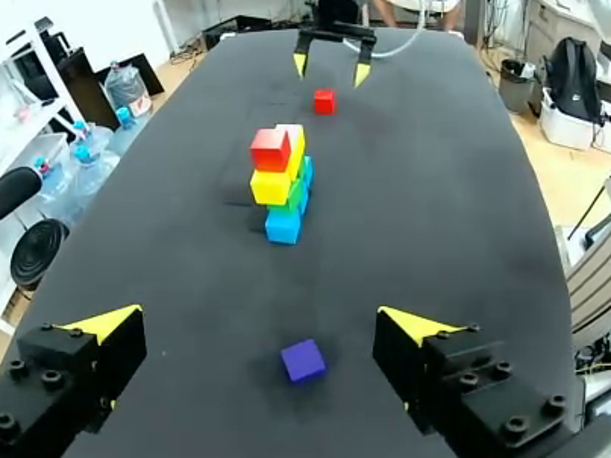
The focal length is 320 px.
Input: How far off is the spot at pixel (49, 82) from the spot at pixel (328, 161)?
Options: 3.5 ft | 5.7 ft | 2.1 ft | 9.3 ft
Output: 5.7 ft
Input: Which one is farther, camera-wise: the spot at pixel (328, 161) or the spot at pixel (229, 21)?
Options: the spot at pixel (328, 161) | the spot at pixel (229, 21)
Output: the spot at pixel (229, 21)
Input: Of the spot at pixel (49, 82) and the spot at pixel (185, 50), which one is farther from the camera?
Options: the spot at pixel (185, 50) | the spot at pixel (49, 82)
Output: the spot at pixel (185, 50)
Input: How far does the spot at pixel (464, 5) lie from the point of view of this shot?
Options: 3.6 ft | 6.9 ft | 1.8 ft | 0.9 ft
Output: 6.9 ft
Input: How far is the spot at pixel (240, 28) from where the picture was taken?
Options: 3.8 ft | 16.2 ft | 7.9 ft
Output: 7.9 ft
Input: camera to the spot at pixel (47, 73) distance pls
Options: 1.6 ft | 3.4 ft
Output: 3.4 ft
